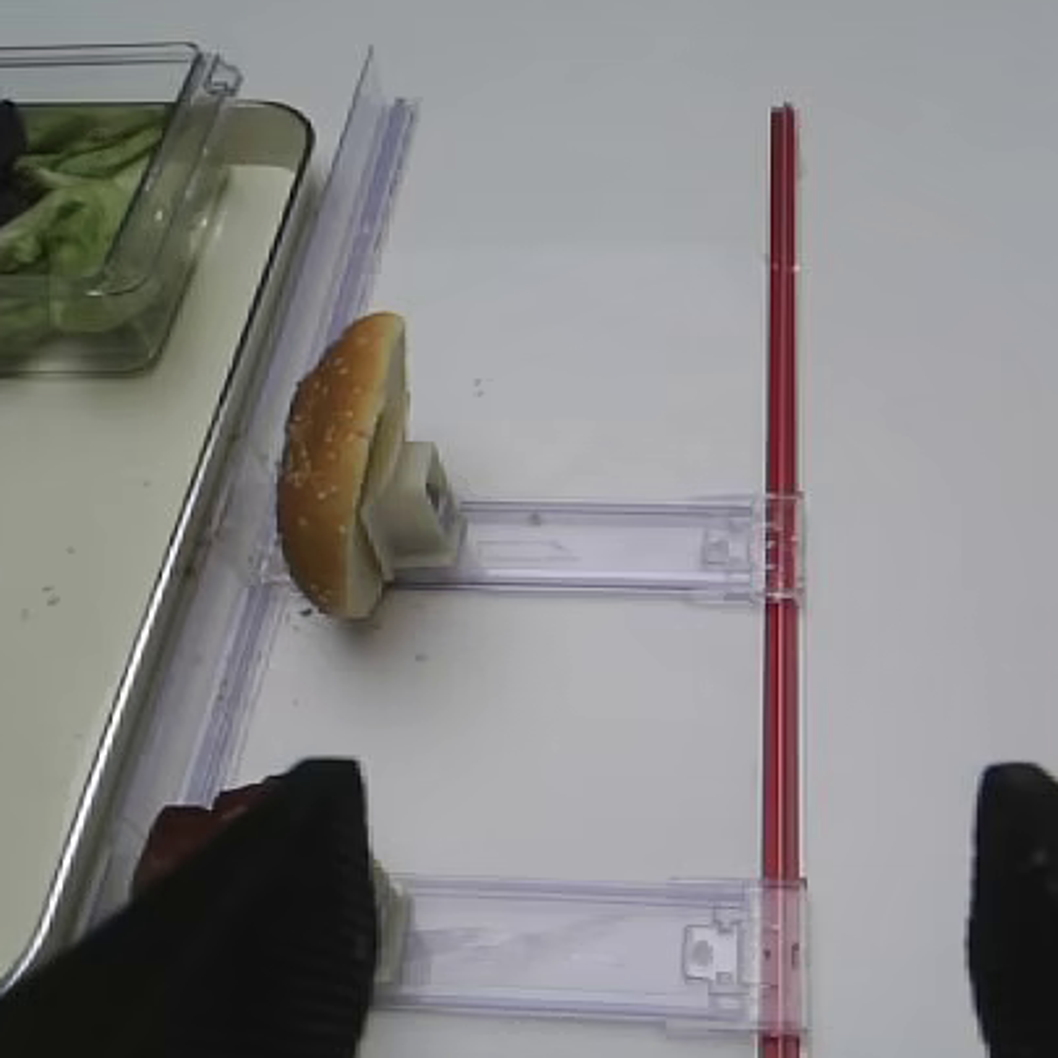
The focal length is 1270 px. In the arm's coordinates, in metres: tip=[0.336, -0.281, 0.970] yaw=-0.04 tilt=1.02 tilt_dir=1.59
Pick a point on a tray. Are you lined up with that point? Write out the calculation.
Tray: pixel (144, 596)
Spot straight below the gripper: below the image
Offset right in the image ≈ -0.184 m
Offset up in the image ≈ 0.174 m
Image right, in the arm's axes = (cos(yaw), sin(yaw)) = (cos(-0.04), sin(-0.04)) = (0.999, -0.040)
Image up, in the arm's axes = (-sin(yaw), cos(yaw)) = (0.040, 0.999)
Move = offset right × image right + offset up × image up = -0.184 × (0.999, -0.040) + 0.174 × (0.040, 0.999) = (-0.177, 0.181) m
Goal = tip + move = (0.336, -0.281) + (-0.177, 0.181) = (0.159, -0.100) m
Length of the move = √((-0.177)² + 0.181²) = 0.253 m
Lined up (within 0.02 m)? 0.253 ≥ 0.02, so no
